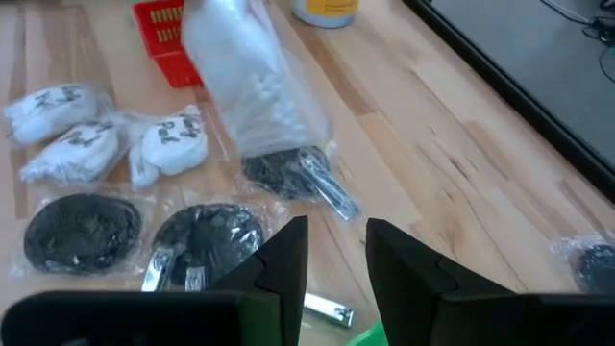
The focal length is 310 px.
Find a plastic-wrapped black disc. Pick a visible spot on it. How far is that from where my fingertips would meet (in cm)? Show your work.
Where the fingertips would meet: at (338, 227), depth: about 10.9 cm
Plastic-wrapped black disc: at (84, 230), depth: about 27.2 cm
Forward = object depth - fingertip depth = 27.2 - 10.9 = 16.3 cm
Right of the fingertips: about -20.7 cm
Down from the fingertips: about 3.0 cm
Straight-line distance = sqrt(forward^2 + right^2 + down^2) = sqrt(16.3^2 + (-20.7)^2 + 3.0^2) = 26.5 cm
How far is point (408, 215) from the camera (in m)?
0.326
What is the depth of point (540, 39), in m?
2.191
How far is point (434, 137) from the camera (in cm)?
39.0
